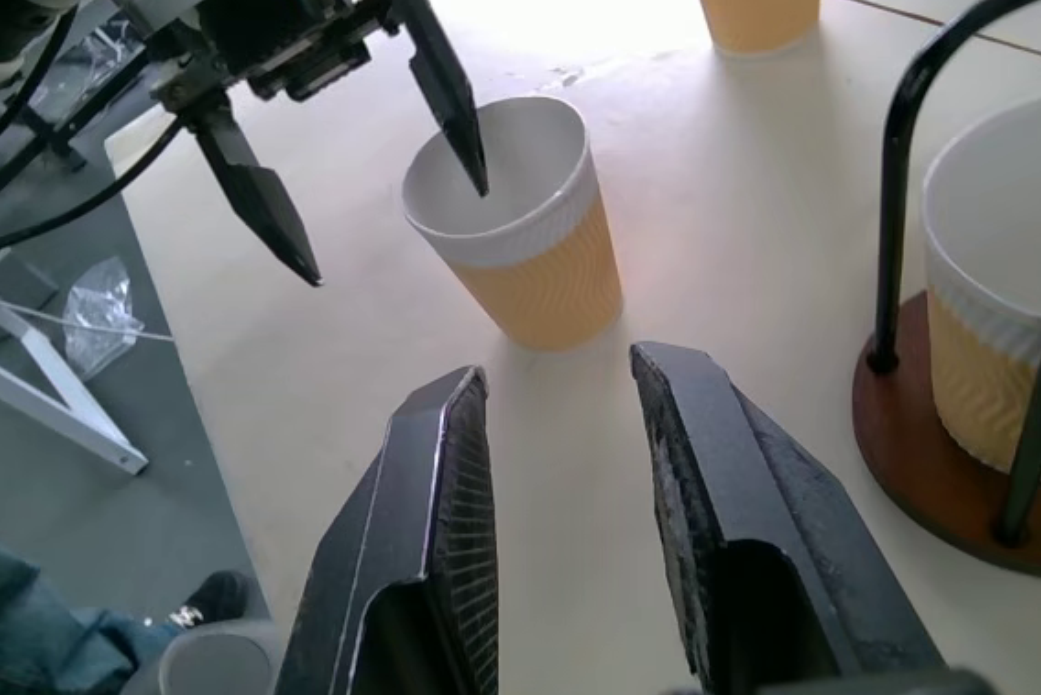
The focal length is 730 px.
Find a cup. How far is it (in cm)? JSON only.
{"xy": [528, 246], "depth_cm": 25.3}
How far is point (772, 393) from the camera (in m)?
0.264
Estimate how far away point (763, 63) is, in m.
0.379
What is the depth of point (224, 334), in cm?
41.5
